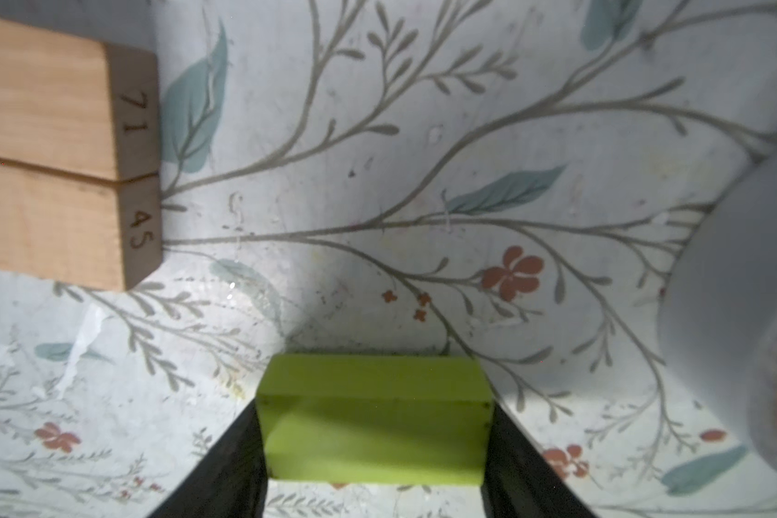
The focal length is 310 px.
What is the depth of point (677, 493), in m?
0.115
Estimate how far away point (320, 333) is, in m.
0.094
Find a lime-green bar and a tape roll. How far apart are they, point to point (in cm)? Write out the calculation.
Lime-green bar: at (387, 420), depth ≈ 7.9 cm
Tape roll: at (743, 329), depth ≈ 6.8 cm
Gap in the image plane ≈ 8.2 cm
Depth gap = 7.9 - 6.8 = 1.1 cm
Total distance = sqrt(gap in the image plane^2 + depth gap^2) = sqrt(8.2^2 + 1.1^2) = 8.3 cm
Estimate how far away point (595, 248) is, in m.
0.083
